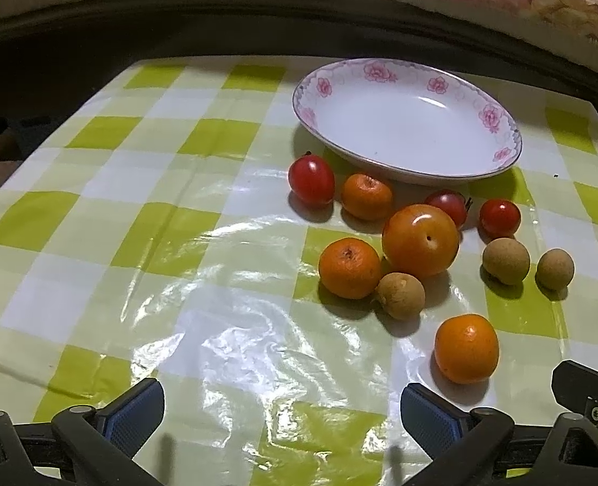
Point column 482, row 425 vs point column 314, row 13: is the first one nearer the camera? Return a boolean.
True

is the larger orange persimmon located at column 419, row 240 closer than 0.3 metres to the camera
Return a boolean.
True

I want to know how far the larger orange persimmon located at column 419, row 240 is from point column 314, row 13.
0.316 metres

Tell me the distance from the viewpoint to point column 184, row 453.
0.159 metres

